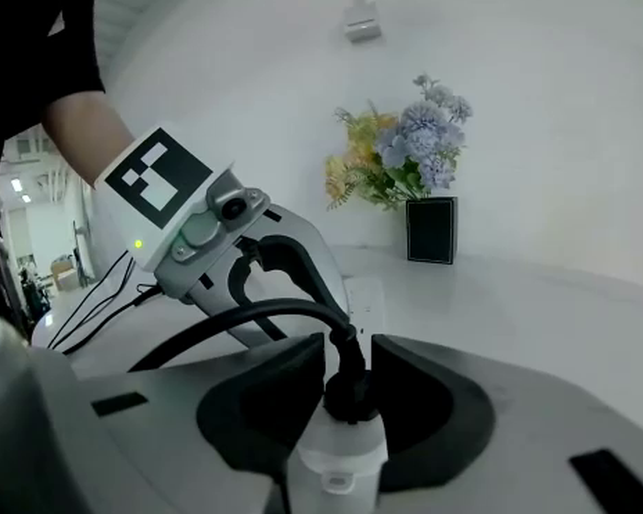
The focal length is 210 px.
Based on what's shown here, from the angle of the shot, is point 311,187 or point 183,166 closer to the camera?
point 183,166

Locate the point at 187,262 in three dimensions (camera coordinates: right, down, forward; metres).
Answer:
(-0.095, 0.006, 0.139)

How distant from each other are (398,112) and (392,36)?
21.3cm

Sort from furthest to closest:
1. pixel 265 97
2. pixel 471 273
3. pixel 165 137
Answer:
pixel 265 97 → pixel 471 273 → pixel 165 137

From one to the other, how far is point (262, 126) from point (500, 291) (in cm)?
70.1

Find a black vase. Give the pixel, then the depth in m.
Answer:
(428, 230), 0.351 m

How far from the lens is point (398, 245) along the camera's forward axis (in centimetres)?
49.2

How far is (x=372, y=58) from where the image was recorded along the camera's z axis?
1.198 feet

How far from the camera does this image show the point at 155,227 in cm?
11.4

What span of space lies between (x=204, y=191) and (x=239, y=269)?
0.06 meters

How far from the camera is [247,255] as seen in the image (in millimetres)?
168

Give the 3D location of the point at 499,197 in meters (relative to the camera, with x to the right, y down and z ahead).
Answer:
(0.391, -0.121, 0.353)

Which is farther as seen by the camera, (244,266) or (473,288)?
(473,288)

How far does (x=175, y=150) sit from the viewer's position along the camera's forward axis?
121 mm

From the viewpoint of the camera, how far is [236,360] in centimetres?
8.0

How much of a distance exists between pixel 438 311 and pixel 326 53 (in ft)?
2.12

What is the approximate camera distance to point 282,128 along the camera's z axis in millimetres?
526

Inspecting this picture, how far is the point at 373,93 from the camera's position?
0.40 m

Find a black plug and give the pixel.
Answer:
(349, 391)
